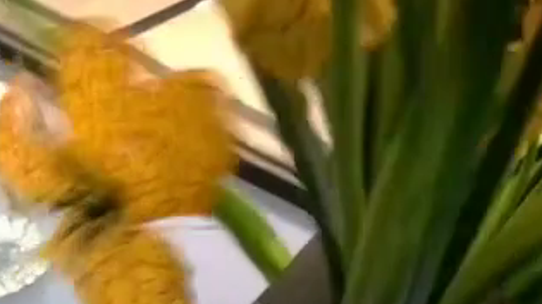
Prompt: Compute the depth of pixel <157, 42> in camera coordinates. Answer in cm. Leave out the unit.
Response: 222.6

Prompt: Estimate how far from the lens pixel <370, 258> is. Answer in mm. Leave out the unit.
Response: 68

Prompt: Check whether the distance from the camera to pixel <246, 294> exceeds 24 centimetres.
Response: yes

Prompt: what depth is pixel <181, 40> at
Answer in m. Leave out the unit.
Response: 2.268

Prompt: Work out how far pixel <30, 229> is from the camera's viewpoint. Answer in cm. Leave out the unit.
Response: 28.6

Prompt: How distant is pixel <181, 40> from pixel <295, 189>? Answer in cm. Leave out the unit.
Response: 198.0

